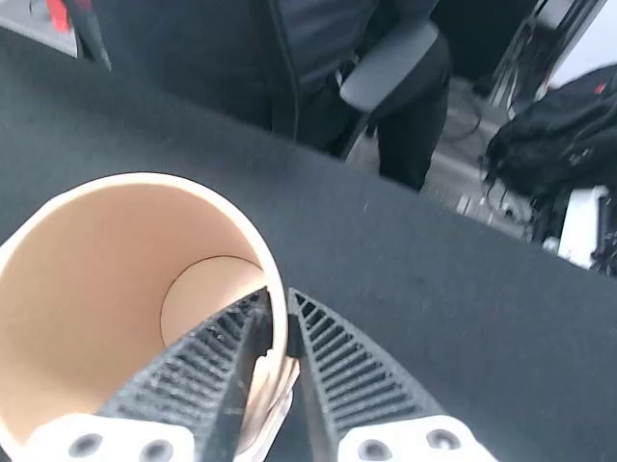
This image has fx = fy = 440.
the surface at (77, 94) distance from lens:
469 millimeters.
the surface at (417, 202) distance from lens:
417 millimeters.
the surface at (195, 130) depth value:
452 millimeters.
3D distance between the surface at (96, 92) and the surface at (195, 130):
120 millimeters.
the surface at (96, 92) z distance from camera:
471 millimeters.
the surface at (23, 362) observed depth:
142 millimeters.
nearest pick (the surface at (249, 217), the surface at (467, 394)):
The surface at (467, 394).
